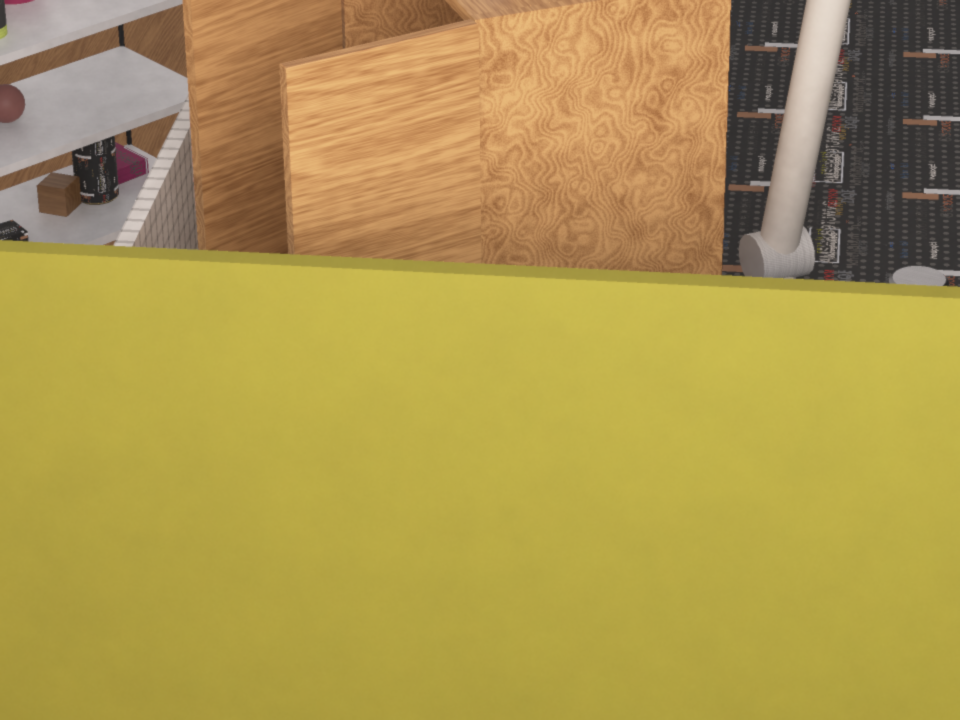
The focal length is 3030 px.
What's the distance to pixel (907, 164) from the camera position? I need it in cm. I'd estimate 384 centimetres.
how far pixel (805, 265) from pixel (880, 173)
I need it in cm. Best guess: 52 centimetres.
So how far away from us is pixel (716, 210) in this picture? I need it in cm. Depth: 301 centimetres.
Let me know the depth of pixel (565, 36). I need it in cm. Around 286 centimetres.
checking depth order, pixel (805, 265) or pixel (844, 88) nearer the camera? Should be pixel (805, 265).
